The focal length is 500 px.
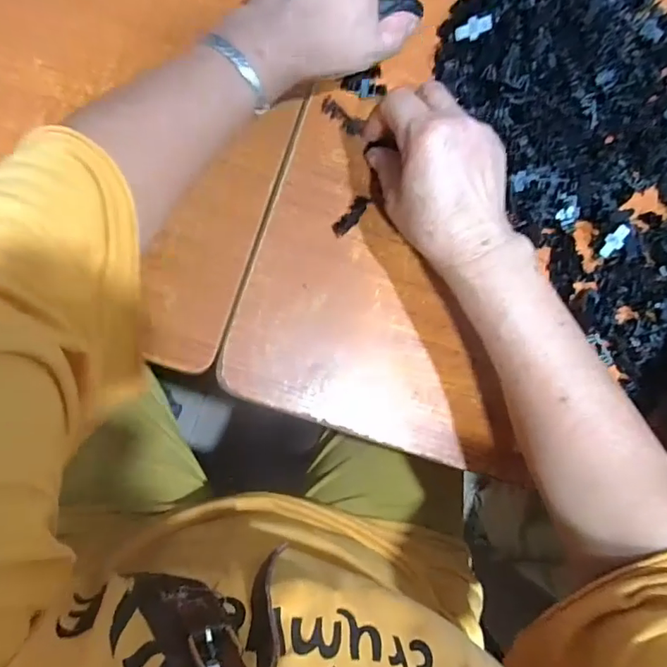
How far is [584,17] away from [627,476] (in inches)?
14.42

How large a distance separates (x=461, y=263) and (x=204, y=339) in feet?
0.60

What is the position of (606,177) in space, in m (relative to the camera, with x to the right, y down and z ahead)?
(0.212, -0.121, 0.421)

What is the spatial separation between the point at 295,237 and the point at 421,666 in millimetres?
288

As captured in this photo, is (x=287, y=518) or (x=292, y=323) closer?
(x=292, y=323)

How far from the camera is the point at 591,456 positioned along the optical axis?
298 millimetres

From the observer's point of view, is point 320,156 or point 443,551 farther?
point 443,551

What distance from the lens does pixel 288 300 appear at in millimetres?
375

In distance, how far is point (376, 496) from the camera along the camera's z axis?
1.497ft

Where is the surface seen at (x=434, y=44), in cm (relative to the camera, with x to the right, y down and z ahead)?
(7.9, -23.0, 42.7)

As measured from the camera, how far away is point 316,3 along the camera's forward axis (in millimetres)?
335

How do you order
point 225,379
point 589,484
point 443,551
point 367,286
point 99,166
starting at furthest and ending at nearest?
point 443,551 → point 367,286 → point 225,379 → point 589,484 → point 99,166

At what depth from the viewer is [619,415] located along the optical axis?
1.007ft

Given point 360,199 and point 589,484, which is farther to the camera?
point 360,199

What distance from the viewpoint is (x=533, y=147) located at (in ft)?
1.34

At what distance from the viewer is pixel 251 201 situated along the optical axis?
37.8 centimetres

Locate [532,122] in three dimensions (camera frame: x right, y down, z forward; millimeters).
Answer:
(149, -159, 406)

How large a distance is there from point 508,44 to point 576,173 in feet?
0.36

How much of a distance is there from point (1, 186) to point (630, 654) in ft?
1.22

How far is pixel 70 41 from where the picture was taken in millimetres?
369

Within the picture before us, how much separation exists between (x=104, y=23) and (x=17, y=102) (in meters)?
0.09

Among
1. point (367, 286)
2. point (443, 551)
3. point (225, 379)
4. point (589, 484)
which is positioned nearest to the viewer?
point (589, 484)

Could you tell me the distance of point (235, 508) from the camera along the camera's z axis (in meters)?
0.42
